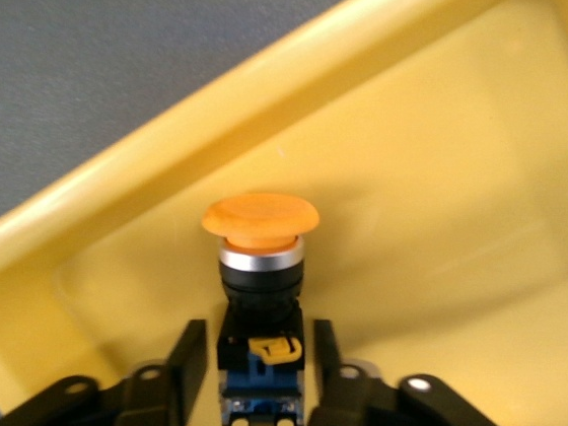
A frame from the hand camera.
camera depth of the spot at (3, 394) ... 5.5 inches.
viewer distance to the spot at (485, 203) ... 5.9 inches.
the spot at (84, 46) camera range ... 5.4 inches.
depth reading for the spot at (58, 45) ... 5.4 inches.
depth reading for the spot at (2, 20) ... 5.3 inches.
